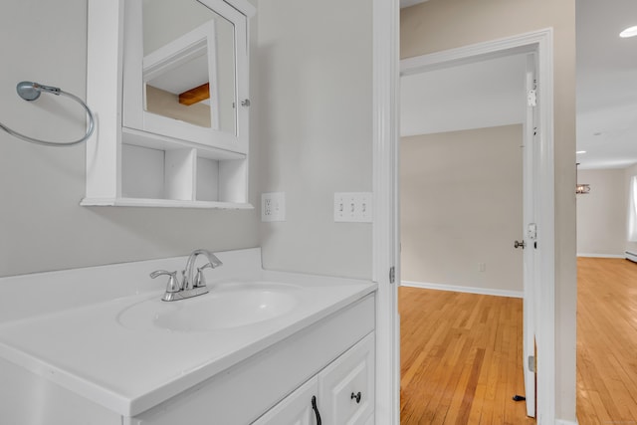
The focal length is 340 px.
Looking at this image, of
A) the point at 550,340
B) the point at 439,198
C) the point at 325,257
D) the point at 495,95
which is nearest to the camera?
the point at 325,257

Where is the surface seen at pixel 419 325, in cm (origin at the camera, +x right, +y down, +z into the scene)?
(100, 113, 341)

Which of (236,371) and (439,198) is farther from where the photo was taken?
(439,198)

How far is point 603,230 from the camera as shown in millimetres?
8773

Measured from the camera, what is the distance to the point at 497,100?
12.1 feet

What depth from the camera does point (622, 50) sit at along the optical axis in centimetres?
268

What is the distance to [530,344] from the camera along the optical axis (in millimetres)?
1816

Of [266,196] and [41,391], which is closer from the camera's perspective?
[41,391]

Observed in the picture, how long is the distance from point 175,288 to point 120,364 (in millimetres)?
465

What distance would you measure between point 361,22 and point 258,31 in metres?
0.49

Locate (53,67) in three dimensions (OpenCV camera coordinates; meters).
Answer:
(-0.67, -0.37, 0.86)

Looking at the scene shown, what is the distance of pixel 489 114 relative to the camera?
4.23 metres

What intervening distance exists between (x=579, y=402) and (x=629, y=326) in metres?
2.00

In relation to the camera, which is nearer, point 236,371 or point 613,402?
point 236,371

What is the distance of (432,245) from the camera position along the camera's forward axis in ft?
16.7

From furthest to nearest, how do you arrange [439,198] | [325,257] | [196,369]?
[439,198], [325,257], [196,369]

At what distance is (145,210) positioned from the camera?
3.51 feet

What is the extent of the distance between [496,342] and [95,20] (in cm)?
336

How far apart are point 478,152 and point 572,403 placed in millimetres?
3686

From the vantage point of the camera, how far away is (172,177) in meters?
1.11

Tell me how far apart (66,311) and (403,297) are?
420 centimetres

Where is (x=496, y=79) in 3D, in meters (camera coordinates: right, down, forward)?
(1.63, -1.22, 3.14)

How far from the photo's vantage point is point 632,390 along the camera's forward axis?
2156 mm
